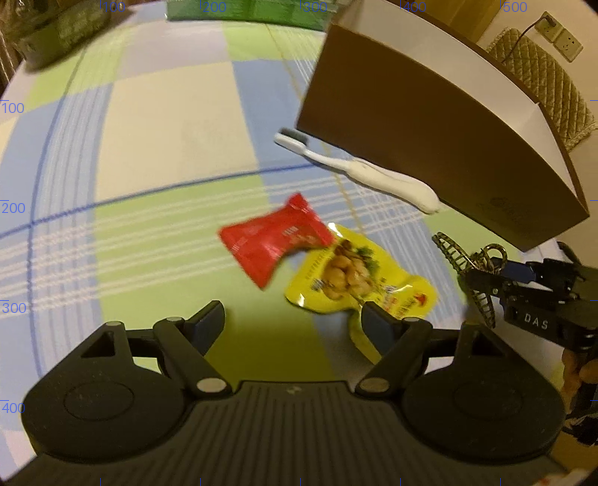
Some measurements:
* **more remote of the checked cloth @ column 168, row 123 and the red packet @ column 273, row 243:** The checked cloth.
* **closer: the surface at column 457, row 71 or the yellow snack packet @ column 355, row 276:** The yellow snack packet @ column 355, row 276.
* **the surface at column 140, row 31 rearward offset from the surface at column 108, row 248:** 108 millimeters.
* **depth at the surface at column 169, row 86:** 250 millimeters.
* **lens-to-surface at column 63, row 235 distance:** 168 millimeters.
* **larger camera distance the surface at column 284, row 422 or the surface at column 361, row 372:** The surface at column 361, row 372.
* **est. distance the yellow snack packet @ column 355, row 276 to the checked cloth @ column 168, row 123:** 217 millimeters.
